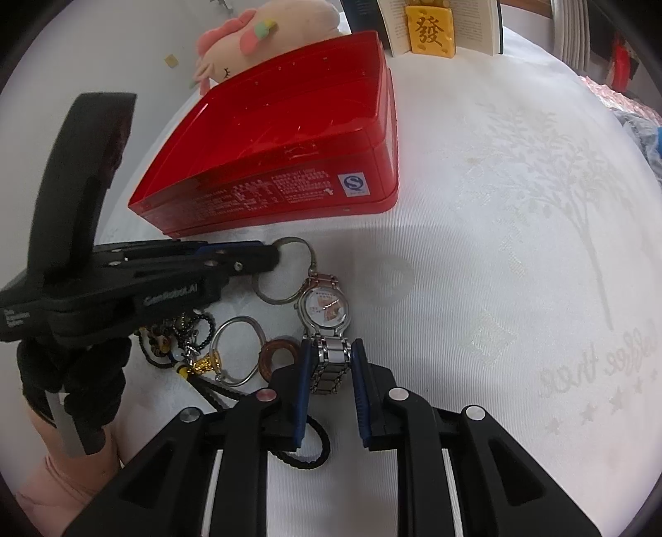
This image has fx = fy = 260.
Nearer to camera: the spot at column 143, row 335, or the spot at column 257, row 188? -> the spot at column 257, row 188
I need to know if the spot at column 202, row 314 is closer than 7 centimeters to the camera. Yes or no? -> no
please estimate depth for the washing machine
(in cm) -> There isn't a washing machine in this view.
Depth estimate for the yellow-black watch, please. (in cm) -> This photo doesn't show any yellow-black watch.
